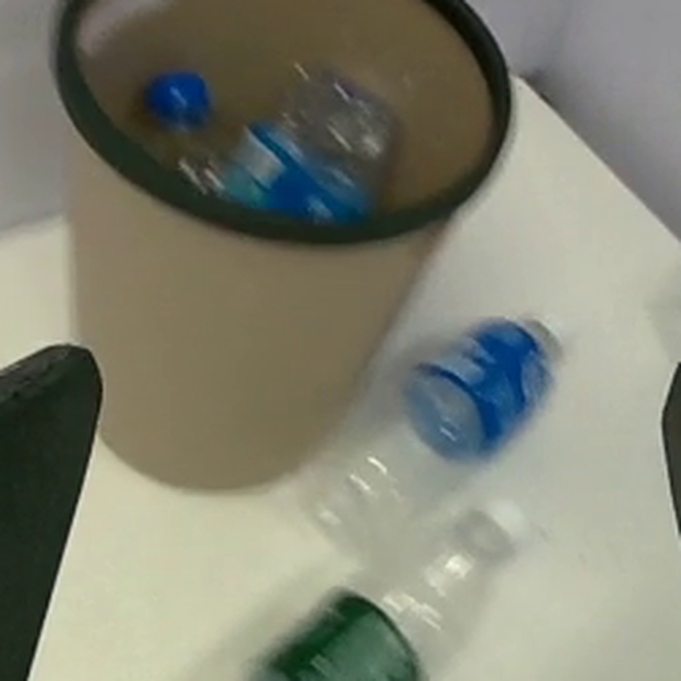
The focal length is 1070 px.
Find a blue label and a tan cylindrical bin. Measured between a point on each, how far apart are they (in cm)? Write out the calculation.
Blue label: at (482, 387), depth ≈ 59.7 cm
Tan cylindrical bin: at (236, 320), depth ≈ 44.4 cm
Offset across the image ≈ 12.1 cm
Depth offset = 59.7 - 44.4 = 15.3 cm
Straight-line distance = √(offset across the image² + depth offset²) = √(12.1² + 15.3²) = 19.5 cm
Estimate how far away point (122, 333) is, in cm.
48.4
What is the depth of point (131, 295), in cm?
45.8
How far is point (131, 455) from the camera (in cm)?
56.8
